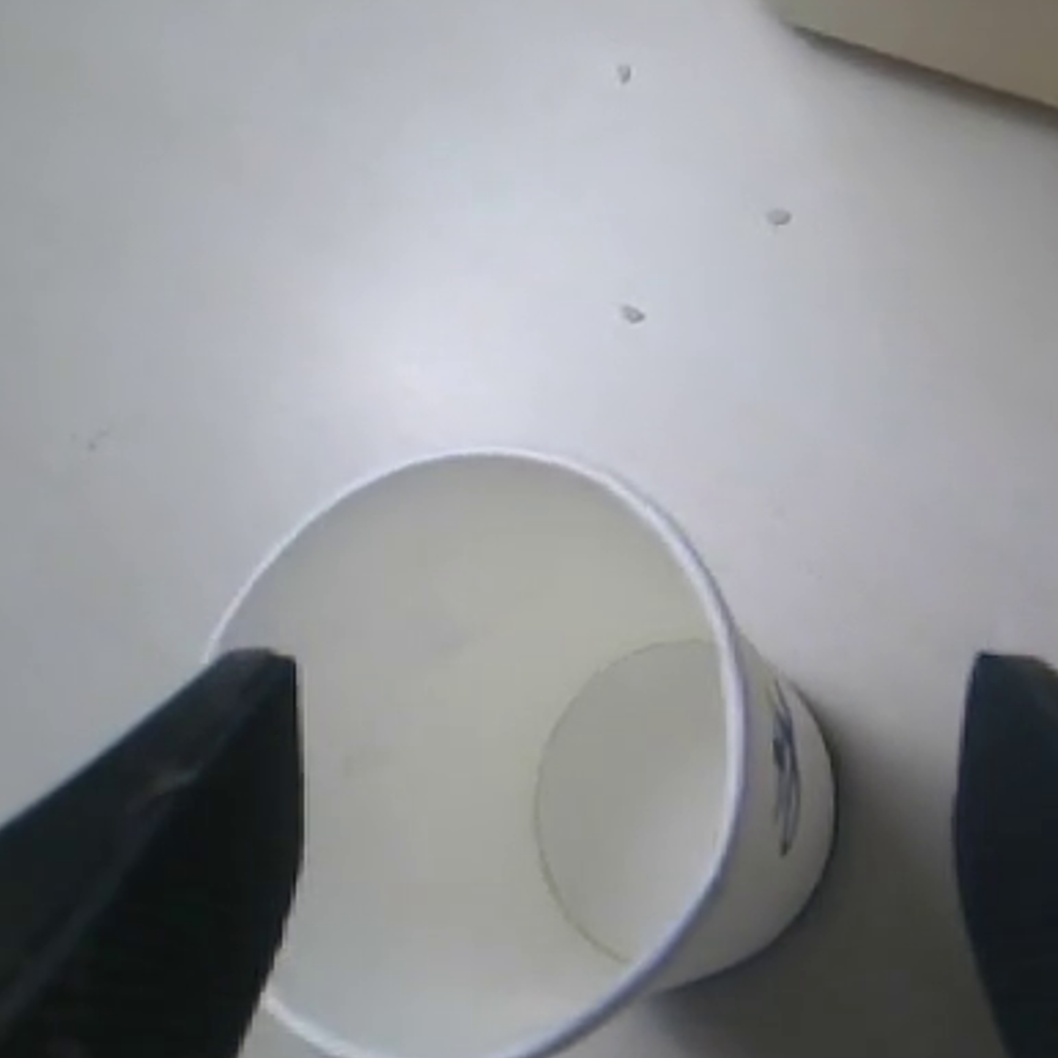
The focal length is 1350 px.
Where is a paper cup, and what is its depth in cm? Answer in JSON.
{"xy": [571, 793], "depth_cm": 24.1}
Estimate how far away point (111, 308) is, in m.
0.339
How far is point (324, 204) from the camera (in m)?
0.325
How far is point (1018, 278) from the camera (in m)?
0.249
